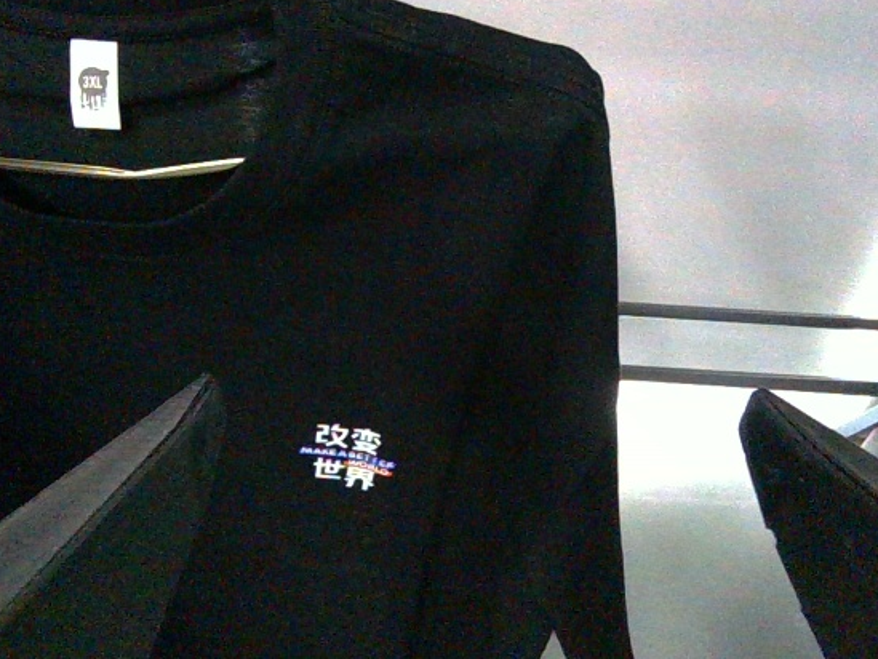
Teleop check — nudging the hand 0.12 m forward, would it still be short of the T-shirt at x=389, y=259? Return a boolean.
true
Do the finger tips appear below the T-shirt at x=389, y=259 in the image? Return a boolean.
True.
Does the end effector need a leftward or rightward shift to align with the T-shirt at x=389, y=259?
Left, I think.
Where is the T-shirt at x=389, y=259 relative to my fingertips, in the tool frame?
The gripper should go 0.022 m to the left, 0.056 m down and 0.154 m forward.
